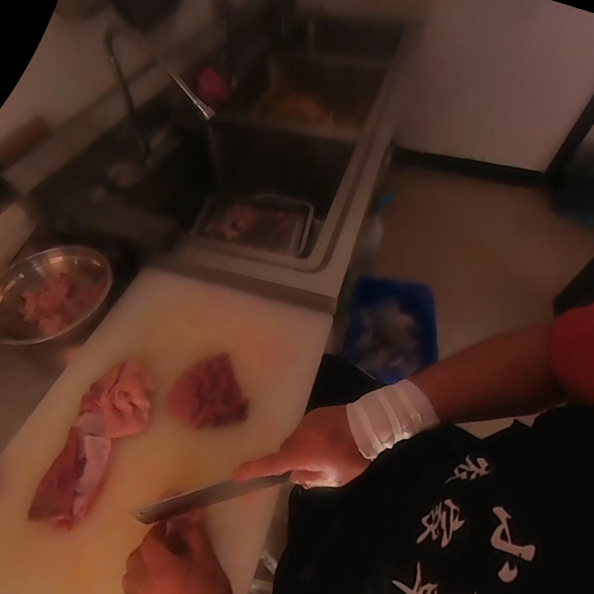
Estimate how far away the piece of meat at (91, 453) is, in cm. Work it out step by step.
Endpoints: (141, 361), (31, 520)
Physical span ~ 27.6 cm
Apparent span = sqrt((141 - 31)**2 + (520 - 361)**2) = 193 px
Focal length ~ 350 px
Depth = focal length * physical span / apparent span = 350 * 27.6 / 193 = 50.1 cm
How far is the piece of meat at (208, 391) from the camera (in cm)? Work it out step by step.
Endpoints: (167, 399), (248, 400)
Physical span ~ 12.2 cm
Apparent span = sqrt((248 - 167)**2 + (400 - 399)**2) = 81 px
Depth = focal length * physical span / apparent span = 350 * 12.2 / 81 = 52.7 cm
